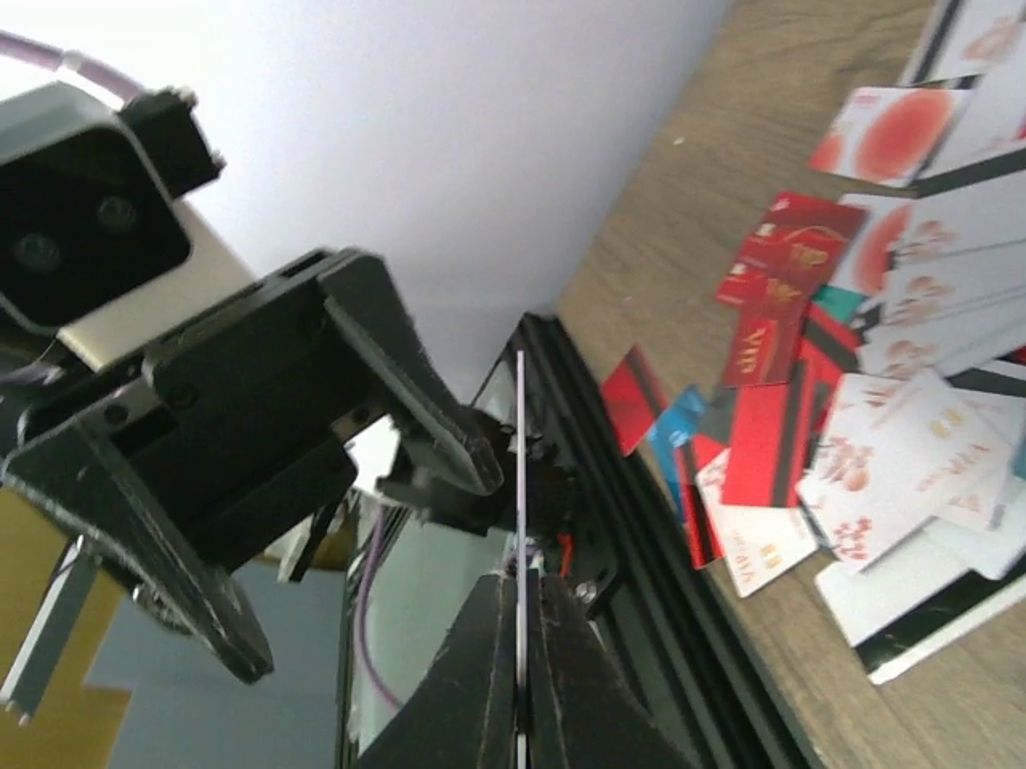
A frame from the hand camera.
1. will need to grip the pale VIP card at [903, 447], how wide is it
Roughly is fine.
84 millimeters
